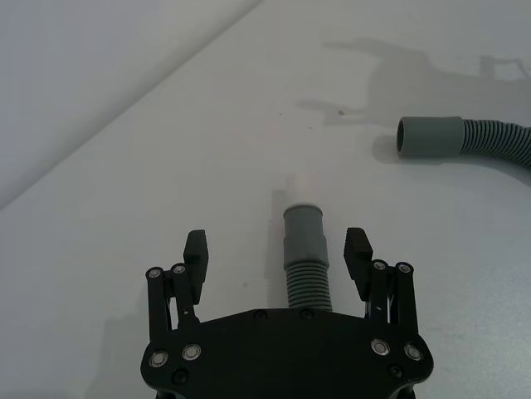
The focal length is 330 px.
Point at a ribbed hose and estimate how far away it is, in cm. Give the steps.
Pixel: (499, 139)
Edges: (494, 156), (501, 122)
Apparent size = √((501 − 494)² + (156 − 122)²) = 35 px
Actual size ≈ 2.5 cm
Depth = focal length × actual size ÷ apparent size = 330 × 2.5 ÷ 35 = 23.6 cm
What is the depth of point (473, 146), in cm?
24.4
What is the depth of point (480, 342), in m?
0.188
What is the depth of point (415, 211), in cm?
23.7
